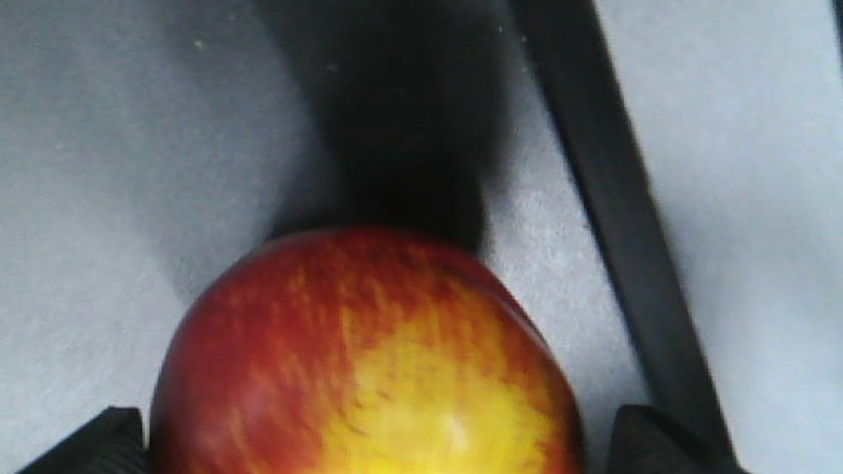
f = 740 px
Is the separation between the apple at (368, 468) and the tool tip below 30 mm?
yes
